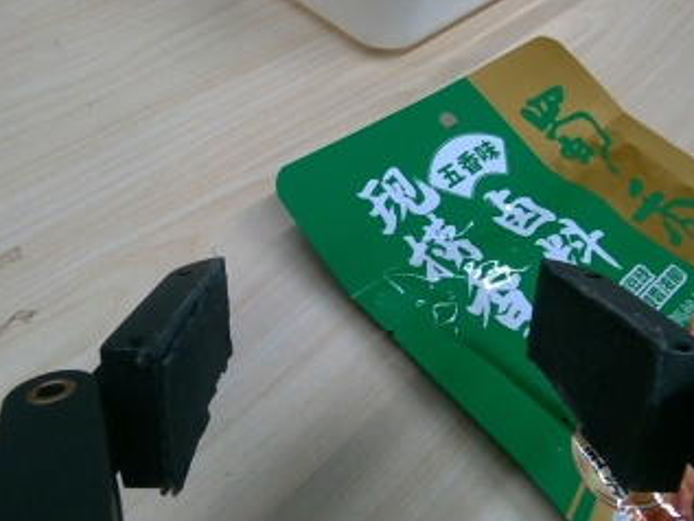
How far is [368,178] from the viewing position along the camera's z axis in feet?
0.582

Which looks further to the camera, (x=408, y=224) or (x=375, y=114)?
(x=375, y=114)

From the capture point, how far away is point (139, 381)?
6.6cm

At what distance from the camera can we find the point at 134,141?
0.658 feet

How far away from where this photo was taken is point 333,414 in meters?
0.147

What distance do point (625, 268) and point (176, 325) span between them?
0.154m

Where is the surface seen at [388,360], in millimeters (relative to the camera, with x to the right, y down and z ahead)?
(14, 33, 157)

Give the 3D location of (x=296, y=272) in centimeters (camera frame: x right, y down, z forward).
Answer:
(-1.8, 0.4, 17.2)

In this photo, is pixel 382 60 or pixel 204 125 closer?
pixel 204 125

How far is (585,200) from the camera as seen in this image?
0.185 meters

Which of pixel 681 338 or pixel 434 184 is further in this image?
pixel 434 184

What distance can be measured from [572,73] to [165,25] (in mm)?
203

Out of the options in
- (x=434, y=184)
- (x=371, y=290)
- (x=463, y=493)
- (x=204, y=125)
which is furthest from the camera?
(x=204, y=125)

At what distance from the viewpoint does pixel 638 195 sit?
0.190 meters

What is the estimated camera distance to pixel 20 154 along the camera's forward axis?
193 millimetres

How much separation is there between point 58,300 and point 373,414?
0.113 m

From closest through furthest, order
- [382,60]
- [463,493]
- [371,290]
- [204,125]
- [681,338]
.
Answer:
[681,338] → [463,493] → [371,290] → [204,125] → [382,60]

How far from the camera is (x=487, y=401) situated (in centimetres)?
14.1

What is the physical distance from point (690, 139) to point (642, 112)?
0.024 metres

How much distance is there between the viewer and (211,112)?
21.2 cm

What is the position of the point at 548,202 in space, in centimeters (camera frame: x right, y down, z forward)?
(7.7, -2.2, 18.4)

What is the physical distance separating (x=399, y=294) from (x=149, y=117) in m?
0.138
